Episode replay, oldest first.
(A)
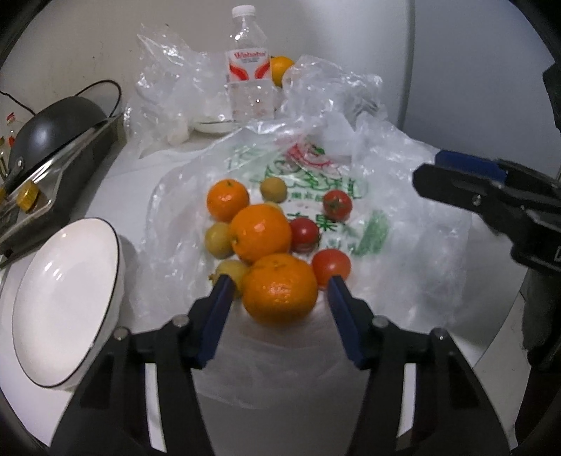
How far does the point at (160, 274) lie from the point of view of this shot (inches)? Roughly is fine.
5 inches
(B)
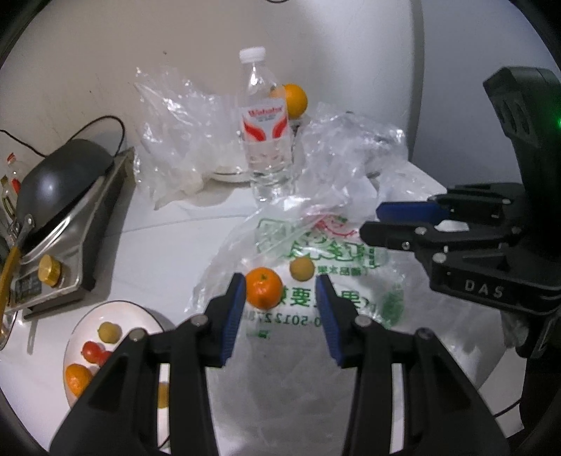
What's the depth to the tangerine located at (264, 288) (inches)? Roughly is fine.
8 inches
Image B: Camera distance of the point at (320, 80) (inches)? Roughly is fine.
20 inches
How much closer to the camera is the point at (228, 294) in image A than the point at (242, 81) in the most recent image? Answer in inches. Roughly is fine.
4 inches
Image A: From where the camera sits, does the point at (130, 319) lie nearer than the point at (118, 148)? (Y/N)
Y
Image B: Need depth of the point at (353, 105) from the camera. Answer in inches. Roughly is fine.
24 inches
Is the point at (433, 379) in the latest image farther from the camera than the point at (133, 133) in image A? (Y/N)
N
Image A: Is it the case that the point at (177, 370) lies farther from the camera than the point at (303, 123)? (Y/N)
N
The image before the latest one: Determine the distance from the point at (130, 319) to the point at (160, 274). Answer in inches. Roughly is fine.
2 inches
